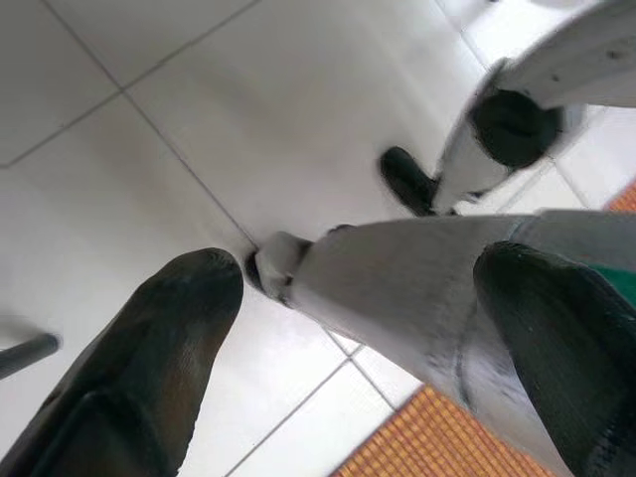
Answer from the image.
> Taking the point at (544, 64) as the reference, how far behind it is the orange mat at (426, 438) in depth? Tell me briefly.
Looks like 39.9 cm.
> Taking the point at (457, 344) as the reference, how far behind it is the point at (183, 164) in depth? Tell me briefly.
Looks like 47.6 cm.
> Taking the point at (464, 169) as the reference, how far behind it is the point at (432, 204) in depth? Tell me briefly.
Looks like 18.7 cm.
> Taking the point at (523, 152) as the reference, how far behind it is the point at (400, 397) in depth? Tell me briefly.
Looks like 32.2 cm.
> Estimate the true distance between the point at (464, 169) and the orange mat at (426, 438). Answer in a sentence.
That's roughly 49.7 cm.
> what's the real distance the point at (183, 164) to the point at (400, 397)
Tell me briefly.
Approximately 52.3 cm.
